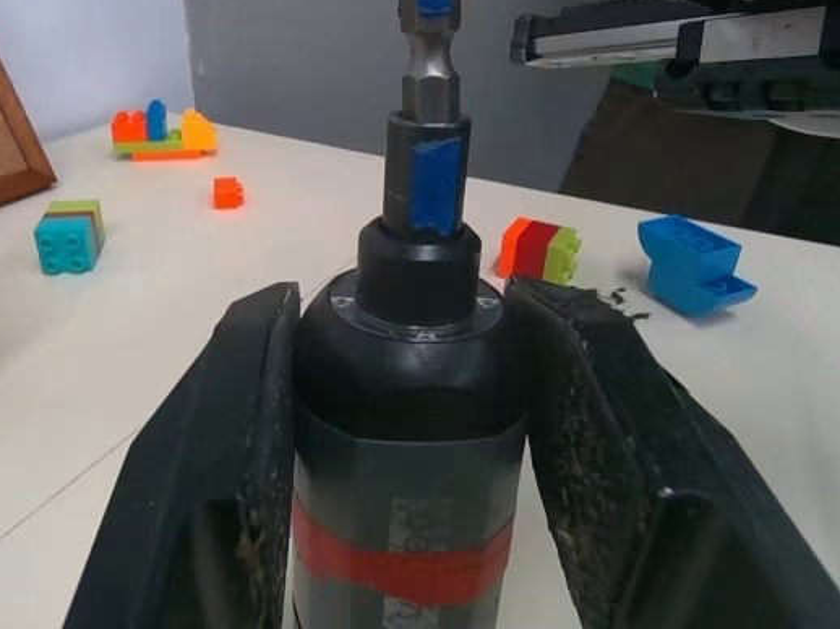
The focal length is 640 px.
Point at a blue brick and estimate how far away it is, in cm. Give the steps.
Pixel: (67, 243)
Edges: (38, 246), (96, 242)
Apparent span = sqrt((96 - 38)^2 + (246 - 242)^2) = 58 px
Actual span: about 3.4 cm
Depth = focal length * actual span / apparent span = 640 * 3.4 / 58 = 37.5 cm
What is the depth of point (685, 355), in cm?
32.9
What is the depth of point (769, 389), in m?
0.303
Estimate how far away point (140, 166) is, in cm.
59.6
